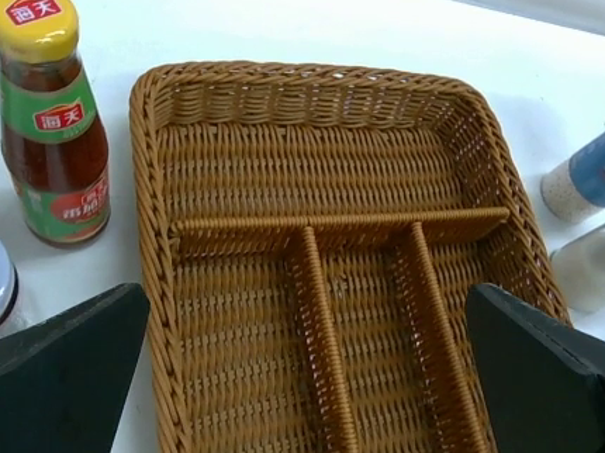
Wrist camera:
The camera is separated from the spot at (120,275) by 0.373 m.
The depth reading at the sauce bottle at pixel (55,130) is 0.256 m.
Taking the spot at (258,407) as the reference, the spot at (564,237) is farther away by 0.156 m.
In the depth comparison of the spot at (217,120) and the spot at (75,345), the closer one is the spot at (75,345).
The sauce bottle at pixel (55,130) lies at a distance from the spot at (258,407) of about 0.208 m.
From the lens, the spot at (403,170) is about 0.471 m away.
